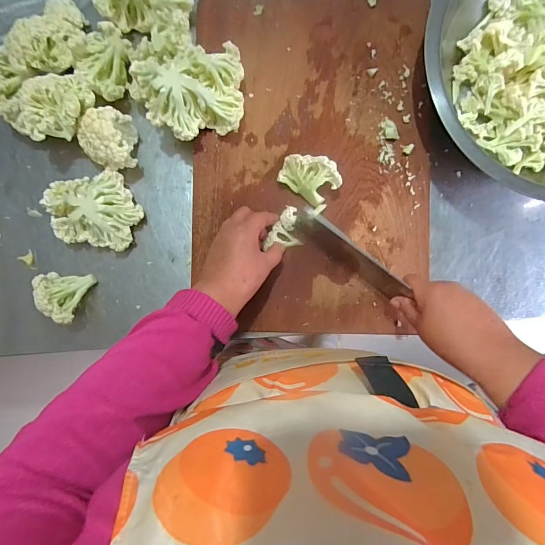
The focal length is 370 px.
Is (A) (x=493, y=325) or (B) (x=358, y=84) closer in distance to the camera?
(A) (x=493, y=325)

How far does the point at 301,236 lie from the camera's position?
0.502 m

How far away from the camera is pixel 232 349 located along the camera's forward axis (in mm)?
589

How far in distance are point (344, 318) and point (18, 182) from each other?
20.68 inches

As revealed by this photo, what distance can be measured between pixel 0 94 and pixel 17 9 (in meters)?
0.123

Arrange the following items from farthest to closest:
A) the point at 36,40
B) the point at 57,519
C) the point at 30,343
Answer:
the point at 30,343
the point at 36,40
the point at 57,519

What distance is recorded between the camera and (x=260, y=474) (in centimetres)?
17.6

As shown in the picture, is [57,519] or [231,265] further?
[231,265]

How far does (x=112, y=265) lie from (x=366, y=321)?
1.240 ft

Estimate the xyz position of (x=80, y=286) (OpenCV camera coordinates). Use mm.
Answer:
(-276, 20, 528)

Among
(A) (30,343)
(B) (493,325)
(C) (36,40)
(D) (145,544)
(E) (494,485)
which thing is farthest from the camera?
(A) (30,343)

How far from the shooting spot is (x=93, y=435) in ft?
0.886

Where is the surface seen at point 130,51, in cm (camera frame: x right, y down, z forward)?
(-20.6, -32.1, 53.3)

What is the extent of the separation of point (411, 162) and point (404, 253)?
12.4cm

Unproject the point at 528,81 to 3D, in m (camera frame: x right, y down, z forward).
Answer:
(0.329, -0.246, 0.472)

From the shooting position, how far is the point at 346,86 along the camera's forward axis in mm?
506

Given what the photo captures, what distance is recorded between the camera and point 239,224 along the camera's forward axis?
1.429 ft

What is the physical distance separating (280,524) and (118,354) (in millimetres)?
223

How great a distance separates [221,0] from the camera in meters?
0.511

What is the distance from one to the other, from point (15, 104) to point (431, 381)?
60.6 cm

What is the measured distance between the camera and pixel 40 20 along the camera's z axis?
46.5cm

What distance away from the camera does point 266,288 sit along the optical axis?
50.6 centimetres

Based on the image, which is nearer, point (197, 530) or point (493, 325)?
point (197, 530)
